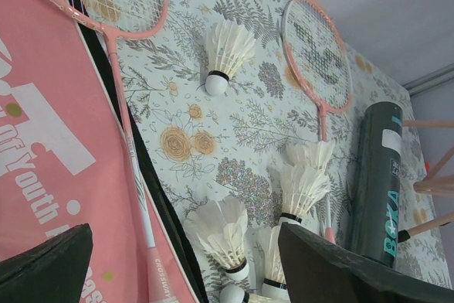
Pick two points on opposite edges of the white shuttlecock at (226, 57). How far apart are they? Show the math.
True span ≈ 5.5 cm
Opposite edges: (208, 57), (251, 57)
Span in pixels = 251 − 208 = 43 px
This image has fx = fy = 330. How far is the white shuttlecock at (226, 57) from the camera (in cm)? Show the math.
Distance = focal length × true span ÷ span in pixels = 330 × 5.5 ÷ 43 = 42.2 cm
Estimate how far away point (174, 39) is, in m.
0.400
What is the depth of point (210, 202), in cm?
34.4
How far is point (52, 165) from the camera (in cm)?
25.8
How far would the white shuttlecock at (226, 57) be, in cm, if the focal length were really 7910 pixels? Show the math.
Distance = focal length × true span ÷ span in pixels = 7910 × 5.5 ÷ 43 = 1011.7 cm
